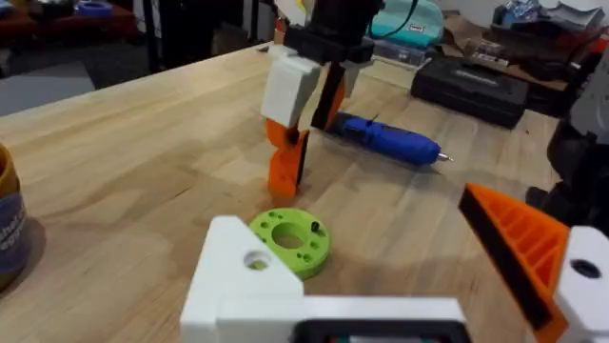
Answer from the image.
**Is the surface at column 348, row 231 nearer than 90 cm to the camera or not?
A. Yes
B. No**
A

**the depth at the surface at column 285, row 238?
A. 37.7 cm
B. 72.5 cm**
A

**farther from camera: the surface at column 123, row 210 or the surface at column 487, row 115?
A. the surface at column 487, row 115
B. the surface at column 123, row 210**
A

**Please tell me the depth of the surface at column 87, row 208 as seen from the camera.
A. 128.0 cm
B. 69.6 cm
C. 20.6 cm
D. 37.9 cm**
D

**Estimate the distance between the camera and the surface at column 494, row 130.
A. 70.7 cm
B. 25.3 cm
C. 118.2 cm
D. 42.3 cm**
A

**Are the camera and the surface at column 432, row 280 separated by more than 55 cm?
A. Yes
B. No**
B

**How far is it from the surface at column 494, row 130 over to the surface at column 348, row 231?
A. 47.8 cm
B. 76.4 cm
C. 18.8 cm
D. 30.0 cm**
A

